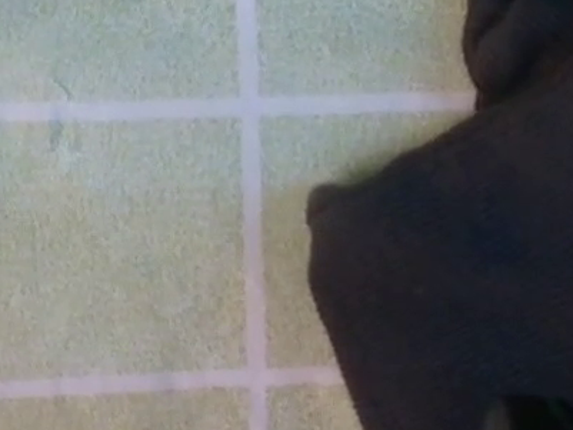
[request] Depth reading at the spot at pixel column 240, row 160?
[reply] Close to 7.2 in.
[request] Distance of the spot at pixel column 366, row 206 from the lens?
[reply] 7.0 in.
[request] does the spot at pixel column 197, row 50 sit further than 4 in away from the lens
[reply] yep
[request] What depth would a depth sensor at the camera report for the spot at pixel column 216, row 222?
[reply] Roughly 7.2 in.
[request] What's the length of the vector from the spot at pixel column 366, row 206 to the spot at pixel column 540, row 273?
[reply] Looks like 1.0 in.
